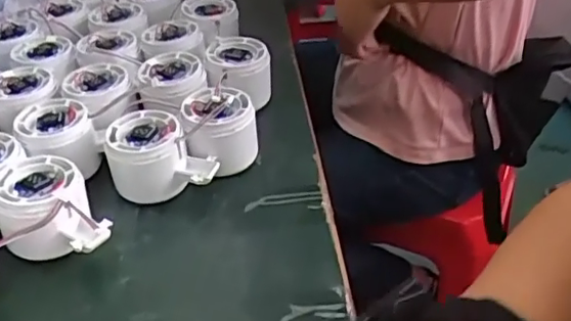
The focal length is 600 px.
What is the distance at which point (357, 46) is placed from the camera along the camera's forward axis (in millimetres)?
758

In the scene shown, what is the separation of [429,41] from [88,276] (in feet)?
1.85

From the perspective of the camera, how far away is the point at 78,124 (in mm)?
457

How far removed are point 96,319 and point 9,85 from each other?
0.787 ft

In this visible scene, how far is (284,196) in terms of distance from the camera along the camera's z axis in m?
0.46

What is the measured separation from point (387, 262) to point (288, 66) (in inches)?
17.57

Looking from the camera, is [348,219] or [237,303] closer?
[237,303]

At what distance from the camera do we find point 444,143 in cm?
77.9

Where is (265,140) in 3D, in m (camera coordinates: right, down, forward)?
(-0.017, -0.017, 0.516)

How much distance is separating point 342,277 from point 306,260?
2.8cm

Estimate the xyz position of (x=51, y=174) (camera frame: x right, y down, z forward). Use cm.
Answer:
(-15.9, 0.9, 40.9)

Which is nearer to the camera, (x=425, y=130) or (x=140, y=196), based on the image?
(x=140, y=196)

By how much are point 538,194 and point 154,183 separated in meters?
1.57

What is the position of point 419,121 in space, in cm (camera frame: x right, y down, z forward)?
(18.1, -5.3, 81.6)

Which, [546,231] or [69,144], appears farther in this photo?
[69,144]

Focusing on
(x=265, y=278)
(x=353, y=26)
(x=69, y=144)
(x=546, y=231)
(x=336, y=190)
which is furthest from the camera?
(x=336, y=190)

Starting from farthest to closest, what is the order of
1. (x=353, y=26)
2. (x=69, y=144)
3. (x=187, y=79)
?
(x=353, y=26) → (x=187, y=79) → (x=69, y=144)

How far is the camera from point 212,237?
1.385 feet

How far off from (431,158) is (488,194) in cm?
11.9

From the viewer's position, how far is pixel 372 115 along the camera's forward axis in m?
0.81

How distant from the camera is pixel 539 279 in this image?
0.33 meters

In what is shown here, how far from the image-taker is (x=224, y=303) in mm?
381

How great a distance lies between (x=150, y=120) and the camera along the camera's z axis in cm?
45.7
